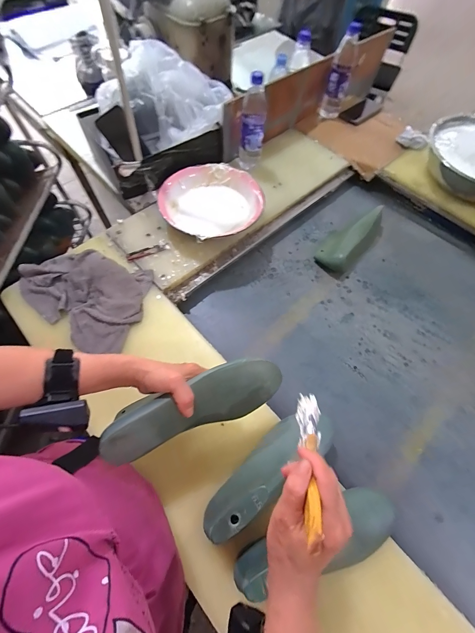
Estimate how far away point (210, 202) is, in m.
0.694
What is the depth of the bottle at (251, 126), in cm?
78.3
